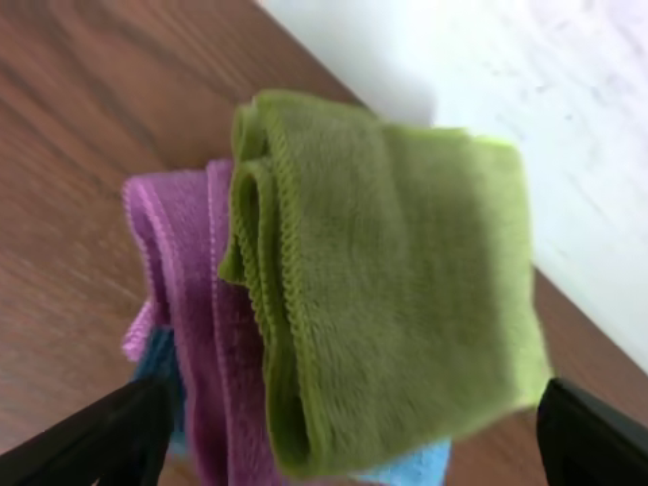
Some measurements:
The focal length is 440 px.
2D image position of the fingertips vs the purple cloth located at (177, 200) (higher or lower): lower
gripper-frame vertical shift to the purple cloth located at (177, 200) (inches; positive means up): 0.7
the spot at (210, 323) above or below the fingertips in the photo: above
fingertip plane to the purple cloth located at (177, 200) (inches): 2.9
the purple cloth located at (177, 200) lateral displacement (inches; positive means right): -2.4
